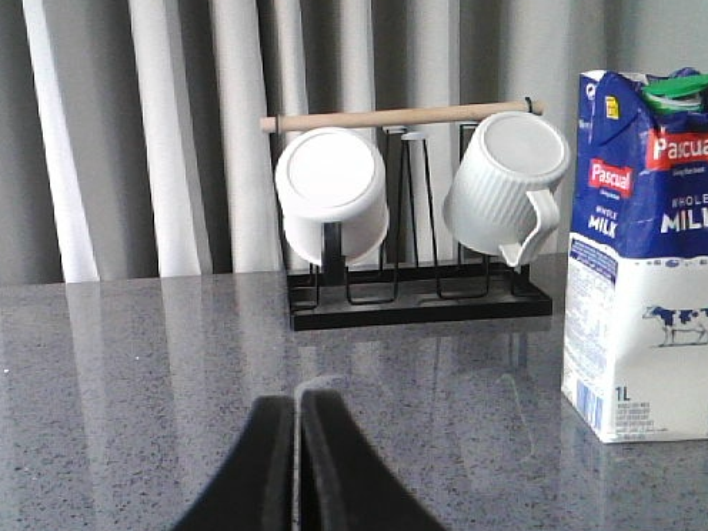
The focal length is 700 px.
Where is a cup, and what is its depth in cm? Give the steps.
Pixel: (501, 211)
Edges: (483, 253), (540, 119)
Apparent size = √((540 - 483)² + (253 - 119)²) = 146 px
Real size ≈ 11.7 cm
Depth = focal length · real size / apparent size = 700 · 11.7 / 146 = 56.1 cm
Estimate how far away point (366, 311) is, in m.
0.595
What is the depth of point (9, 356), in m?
0.589
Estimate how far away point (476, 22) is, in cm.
74.5
